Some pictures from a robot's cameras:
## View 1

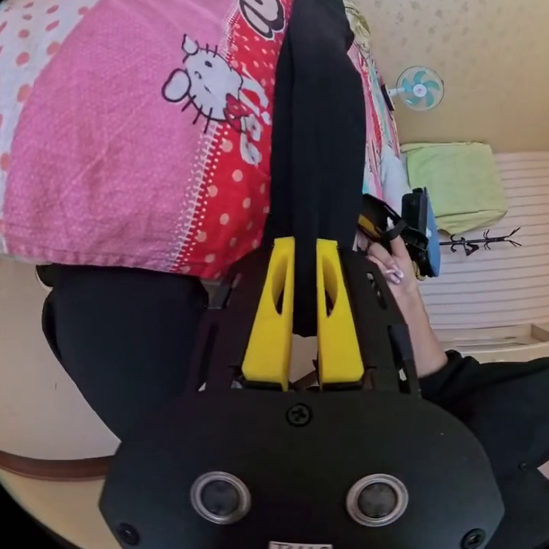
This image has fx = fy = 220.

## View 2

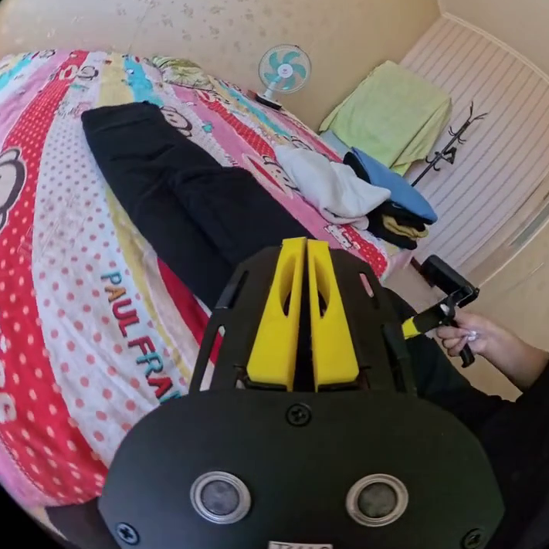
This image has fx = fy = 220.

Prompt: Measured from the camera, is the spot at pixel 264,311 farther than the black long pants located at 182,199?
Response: no

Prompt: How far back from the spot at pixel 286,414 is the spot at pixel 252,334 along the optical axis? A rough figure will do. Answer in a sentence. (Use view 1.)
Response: The gap is 3 cm.

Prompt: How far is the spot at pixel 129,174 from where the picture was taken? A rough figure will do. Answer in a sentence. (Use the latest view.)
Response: I'd estimate 21 cm.

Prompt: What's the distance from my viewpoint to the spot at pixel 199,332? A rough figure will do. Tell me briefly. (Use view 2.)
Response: 17 cm, roughly.

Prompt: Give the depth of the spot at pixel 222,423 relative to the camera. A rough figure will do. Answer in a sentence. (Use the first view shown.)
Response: It's roughly 5 cm from the lens.

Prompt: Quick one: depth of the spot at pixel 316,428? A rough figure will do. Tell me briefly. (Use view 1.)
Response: Roughly 5 cm from the viewpoint.

